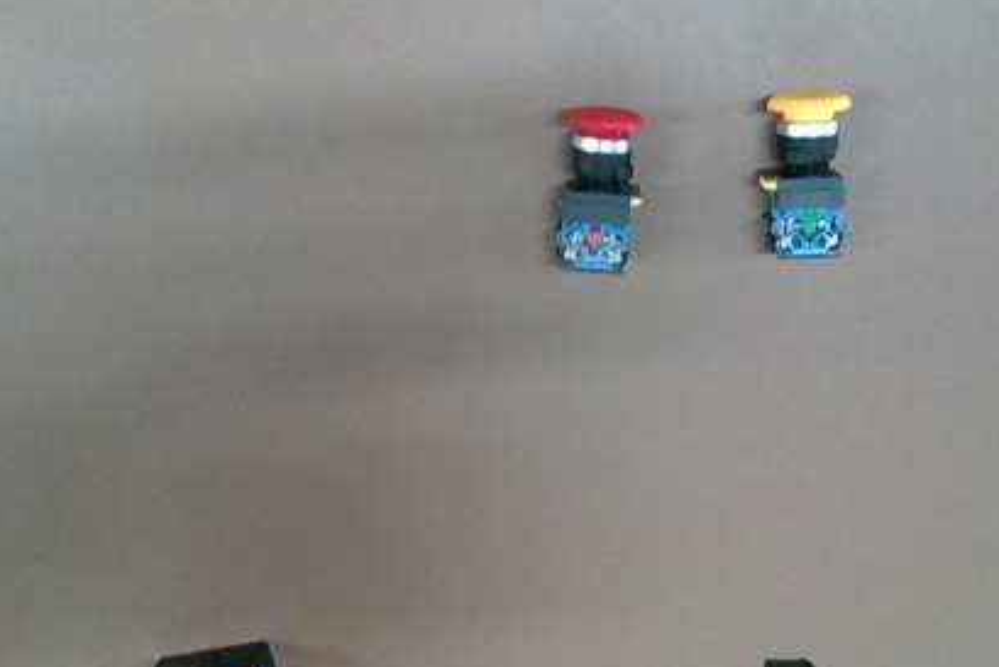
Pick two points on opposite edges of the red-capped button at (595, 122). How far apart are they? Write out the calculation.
Real size ≈ 3.5 cm
Edges: (567, 122), (643, 122)
Size in pixels = 643 - 567 = 76 px
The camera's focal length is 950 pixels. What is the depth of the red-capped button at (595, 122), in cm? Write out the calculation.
Depth = focal length × real size / size in pixels = 950 × 3.5 / 76 = 43.8 cm
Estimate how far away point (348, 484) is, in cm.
53.3
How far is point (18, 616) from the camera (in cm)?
56.7
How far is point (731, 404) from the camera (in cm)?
51.1
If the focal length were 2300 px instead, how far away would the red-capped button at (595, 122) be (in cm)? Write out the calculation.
Depth = focal length × real size / size in pixels = 2300 × 3.5 / 76 = 105.9 cm
